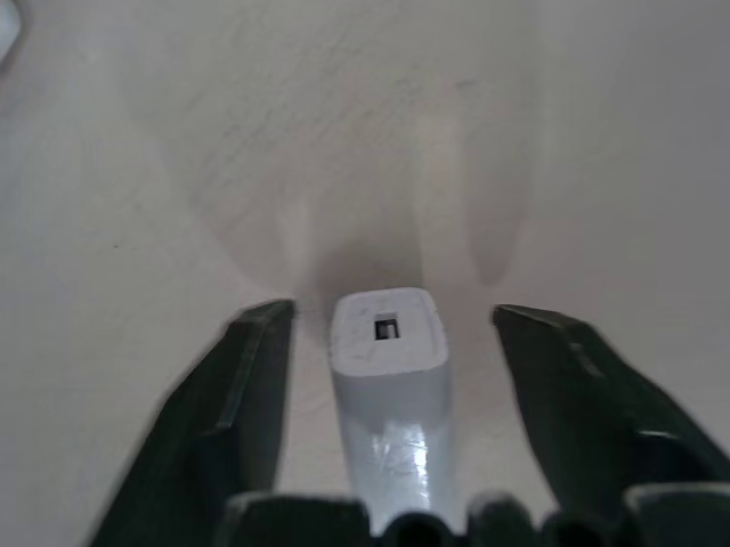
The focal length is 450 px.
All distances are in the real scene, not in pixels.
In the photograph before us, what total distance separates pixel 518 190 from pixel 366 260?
0.130 feet

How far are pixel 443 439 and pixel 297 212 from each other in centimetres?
5.9

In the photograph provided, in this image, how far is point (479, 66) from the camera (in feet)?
0.314

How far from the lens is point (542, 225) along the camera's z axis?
109 millimetres

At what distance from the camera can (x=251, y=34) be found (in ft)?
0.303

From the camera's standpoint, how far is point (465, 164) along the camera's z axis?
0.339ft

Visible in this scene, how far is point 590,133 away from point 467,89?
0.030m

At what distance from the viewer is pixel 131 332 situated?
113mm

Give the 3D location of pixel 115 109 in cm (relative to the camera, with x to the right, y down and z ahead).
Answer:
(-5.3, -3.5, 9.7)

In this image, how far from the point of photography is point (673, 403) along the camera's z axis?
6.7 cm

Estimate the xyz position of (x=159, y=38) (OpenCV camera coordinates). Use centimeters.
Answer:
(-4.2, -4.9, 9.2)

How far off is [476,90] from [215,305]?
79mm

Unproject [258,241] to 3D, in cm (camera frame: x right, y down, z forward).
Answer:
(-2.4, -0.8, 10.7)

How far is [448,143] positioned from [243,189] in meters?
0.048

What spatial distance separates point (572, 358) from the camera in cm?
7.4

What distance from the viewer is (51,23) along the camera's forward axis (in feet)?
0.295

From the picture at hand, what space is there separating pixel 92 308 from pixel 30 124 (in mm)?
44

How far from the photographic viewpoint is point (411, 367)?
0.285ft
